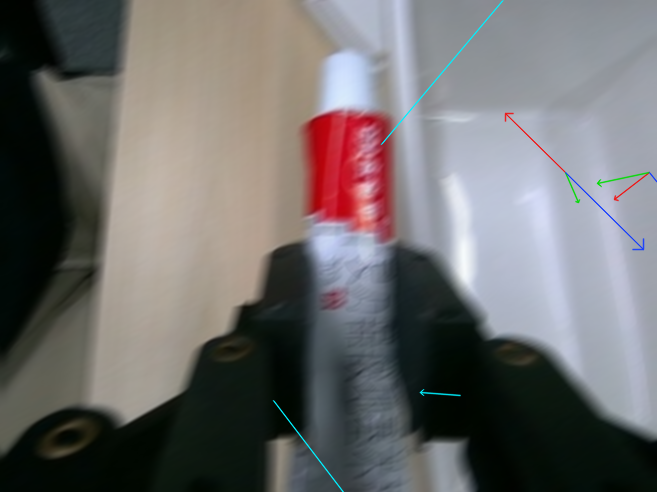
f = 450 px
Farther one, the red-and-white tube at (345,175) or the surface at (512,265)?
the surface at (512,265)
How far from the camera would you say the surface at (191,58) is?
31.6 cm
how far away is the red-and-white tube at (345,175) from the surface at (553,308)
24.5 cm
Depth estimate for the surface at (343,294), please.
9.1 cm
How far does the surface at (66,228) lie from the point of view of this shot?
35.6 cm
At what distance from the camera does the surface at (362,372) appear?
8.4 cm
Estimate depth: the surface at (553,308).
29.1 cm
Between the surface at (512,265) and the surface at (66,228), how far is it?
34.1 cm
